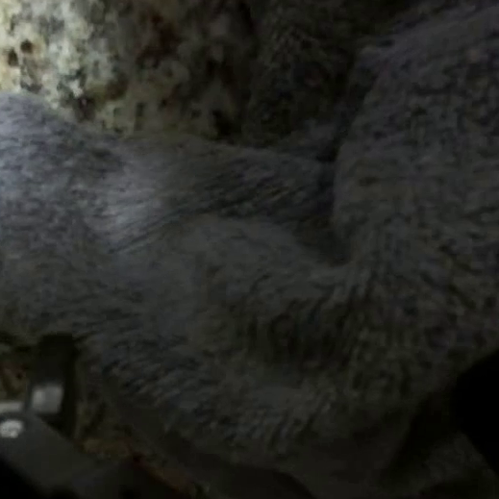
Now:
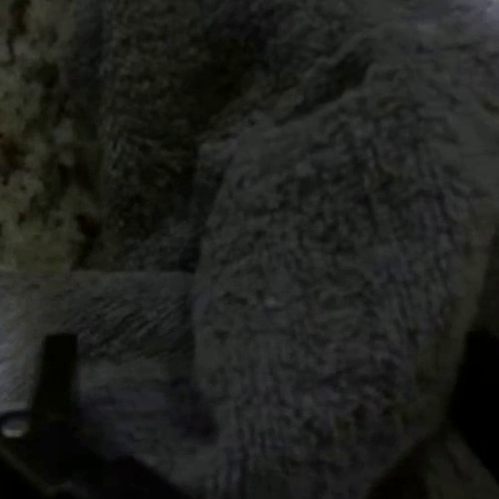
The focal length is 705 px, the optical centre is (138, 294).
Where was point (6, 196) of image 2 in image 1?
[153, 79]
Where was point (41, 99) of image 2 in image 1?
out of view
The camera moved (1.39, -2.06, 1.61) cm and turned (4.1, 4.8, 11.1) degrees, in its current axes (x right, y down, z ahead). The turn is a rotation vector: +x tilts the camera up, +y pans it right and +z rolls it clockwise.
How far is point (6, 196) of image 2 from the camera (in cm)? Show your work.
Same point in image 1: (153, 79)
Lens distortion: small
With the camera's turn undone = (153, 79) rotated by (-4.1, -4.8, -11.1) degrees = (58, 139)
Disparity in y = 139 - 196 = -57 px
Pixels from centre = 139 - 294 = -155 px
Depth = (focal length × move down - pixels from centre × move ahead) / disparity = (705 × (-2.06) - (-155) × 1.61) / (-57) = (-1452.3 - (-249.55)) / (-57) = -1202.75 / (-57) = 21.1 cm
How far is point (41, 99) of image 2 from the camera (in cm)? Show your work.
Same point in image 1: out of view, so can't triangulate
Depth ≈ 20.4 cm
